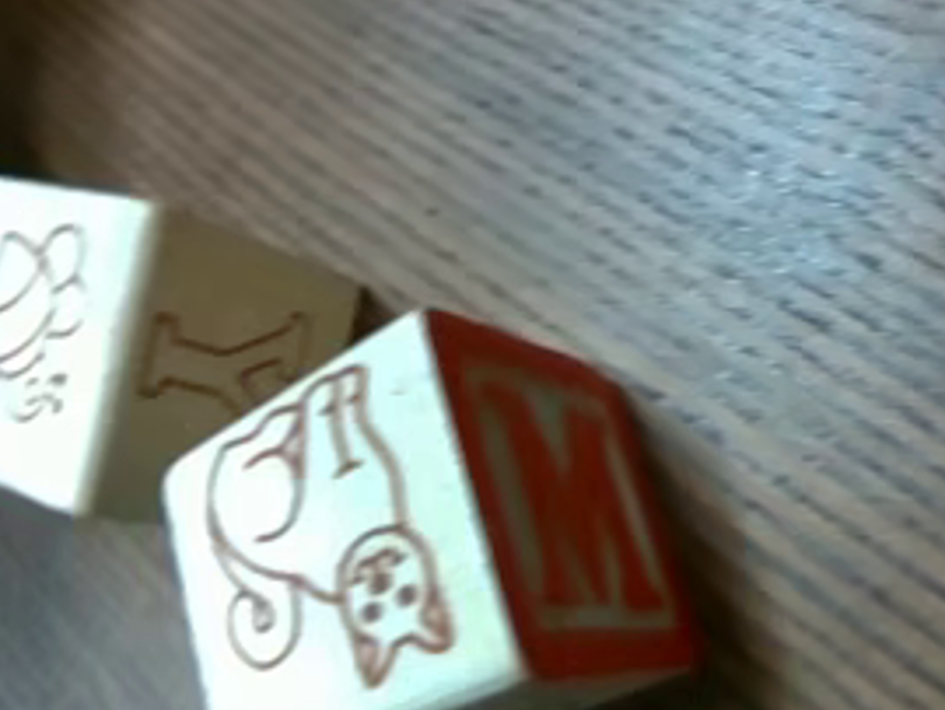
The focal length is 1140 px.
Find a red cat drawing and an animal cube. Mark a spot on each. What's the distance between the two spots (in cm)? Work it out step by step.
Red cat drawing: at (316, 543), depth: about 8.8 cm
Animal cube: at (432, 599), depth: about 8.2 cm
Offset in the image plane: about 1.0 cm
Depth offset = 8.8 - 8.2 = 0.6 cm
Straight-line distance = sqrt(offset in the image plane^2 + depth offset^2) = sqrt(1.0^2 + 0.6^2) = 1.2 cm
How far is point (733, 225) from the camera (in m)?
0.106
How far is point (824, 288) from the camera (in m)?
0.100
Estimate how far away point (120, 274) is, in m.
0.105
